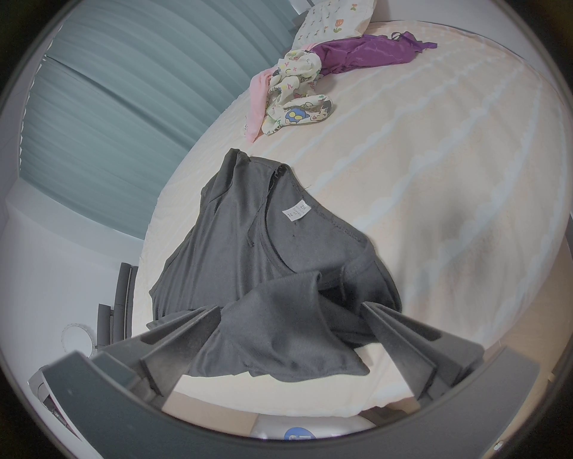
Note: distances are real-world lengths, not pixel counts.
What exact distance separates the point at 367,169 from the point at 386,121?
0.088 meters

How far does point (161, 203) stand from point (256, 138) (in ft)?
3.315

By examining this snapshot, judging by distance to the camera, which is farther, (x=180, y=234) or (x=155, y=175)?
(x=155, y=175)

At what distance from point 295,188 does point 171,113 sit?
1628 mm

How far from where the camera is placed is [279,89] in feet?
0.753

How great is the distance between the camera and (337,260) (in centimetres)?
13.5

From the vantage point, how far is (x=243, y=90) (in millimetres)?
1066

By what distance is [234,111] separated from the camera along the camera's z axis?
0.667m

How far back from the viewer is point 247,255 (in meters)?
0.205

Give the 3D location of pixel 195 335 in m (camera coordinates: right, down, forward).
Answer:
(-0.047, 0.054, 0.063)

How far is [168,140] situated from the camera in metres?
1.144

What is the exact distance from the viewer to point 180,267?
0.331m

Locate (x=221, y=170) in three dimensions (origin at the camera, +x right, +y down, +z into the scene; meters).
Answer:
(-0.134, -0.124, 0.296)

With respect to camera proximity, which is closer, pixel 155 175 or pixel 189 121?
pixel 189 121

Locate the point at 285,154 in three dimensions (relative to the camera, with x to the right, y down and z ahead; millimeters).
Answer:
(-1, -129, 250)

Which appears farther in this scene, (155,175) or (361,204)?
(155,175)

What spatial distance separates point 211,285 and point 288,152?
0.843 feet

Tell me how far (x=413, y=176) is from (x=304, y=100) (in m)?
0.226

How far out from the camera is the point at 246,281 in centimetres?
18.9

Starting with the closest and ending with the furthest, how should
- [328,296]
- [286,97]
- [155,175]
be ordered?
[328,296] < [286,97] < [155,175]

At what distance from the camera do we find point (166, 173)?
138.5 cm

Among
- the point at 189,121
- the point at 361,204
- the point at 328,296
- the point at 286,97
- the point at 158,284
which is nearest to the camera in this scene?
the point at 328,296

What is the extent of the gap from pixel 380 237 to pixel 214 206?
0.305m
